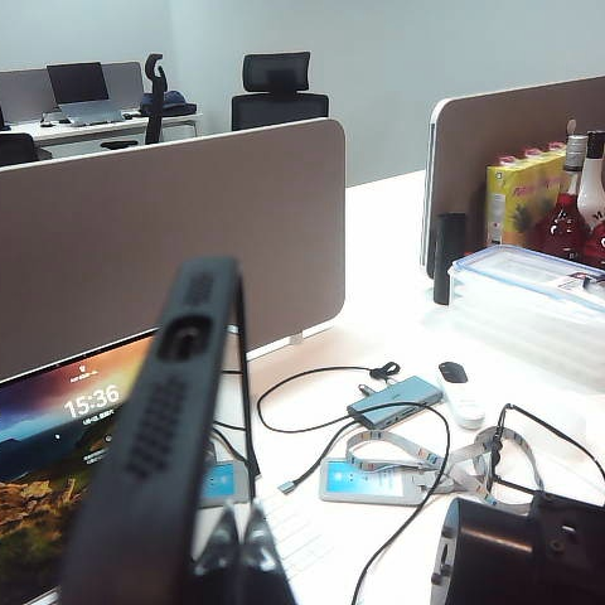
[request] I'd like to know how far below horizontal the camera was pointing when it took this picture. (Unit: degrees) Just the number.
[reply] 24
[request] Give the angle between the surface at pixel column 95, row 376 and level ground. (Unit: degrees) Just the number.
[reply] 69
